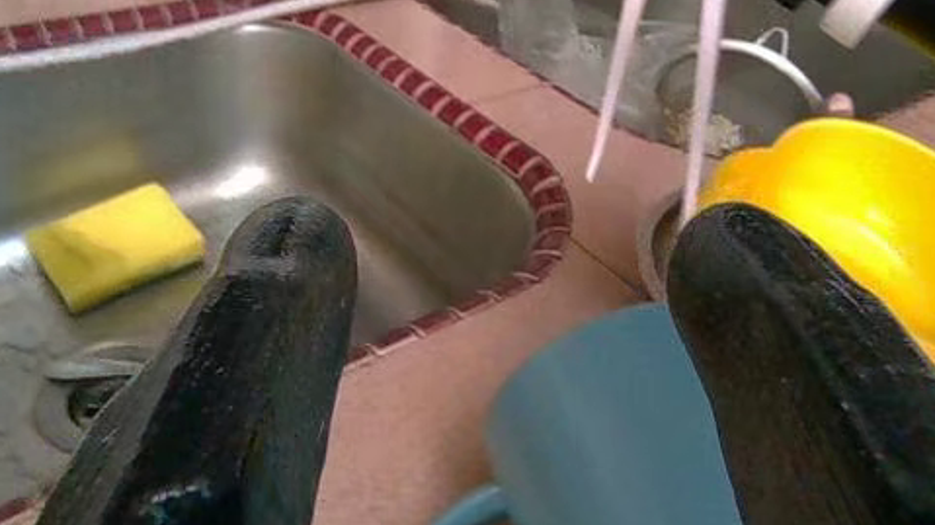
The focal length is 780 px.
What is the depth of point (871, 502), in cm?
6.0
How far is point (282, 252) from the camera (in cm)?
8.7
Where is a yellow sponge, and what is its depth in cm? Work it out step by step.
Location: (127, 241)
Endpoints: (48, 274), (184, 216)
Size in pixels = √((184 − 48)² + (274 − 216)²) = 148 px
Physical size ≈ 9.2 cm
Distance = focal length × physical size / size in pixels = 780 × 9.2 / 148 = 48.5 cm
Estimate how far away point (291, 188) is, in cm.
59.1
